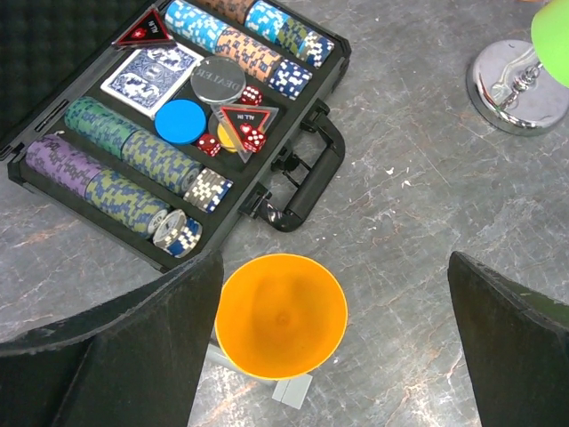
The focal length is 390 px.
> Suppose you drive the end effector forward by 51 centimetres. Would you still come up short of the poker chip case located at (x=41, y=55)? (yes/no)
no
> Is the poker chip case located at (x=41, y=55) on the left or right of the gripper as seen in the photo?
left
